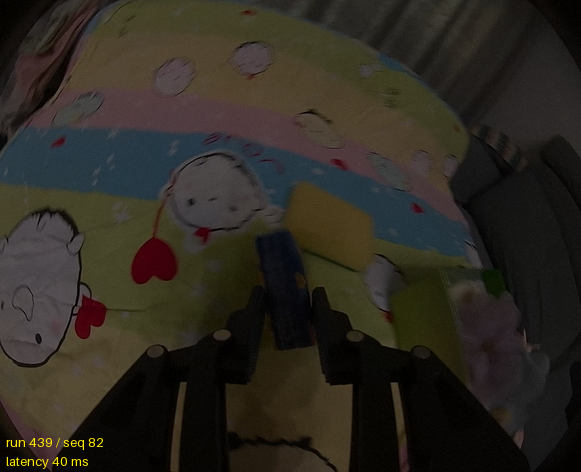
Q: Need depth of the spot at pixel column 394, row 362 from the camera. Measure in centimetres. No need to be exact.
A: approximately 7 cm
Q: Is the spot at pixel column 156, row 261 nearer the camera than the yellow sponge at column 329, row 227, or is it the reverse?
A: the spot at pixel column 156, row 261
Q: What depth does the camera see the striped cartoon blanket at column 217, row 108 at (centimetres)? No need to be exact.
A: approximately 29 cm
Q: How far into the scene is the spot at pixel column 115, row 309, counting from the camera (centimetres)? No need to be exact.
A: approximately 12 cm
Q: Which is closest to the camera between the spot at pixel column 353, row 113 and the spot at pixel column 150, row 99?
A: the spot at pixel column 150, row 99
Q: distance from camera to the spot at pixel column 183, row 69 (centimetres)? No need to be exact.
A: approximately 27 cm
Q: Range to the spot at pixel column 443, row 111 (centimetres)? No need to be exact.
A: approximately 40 cm
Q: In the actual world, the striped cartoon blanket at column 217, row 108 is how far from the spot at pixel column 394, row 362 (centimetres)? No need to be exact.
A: approximately 37 cm
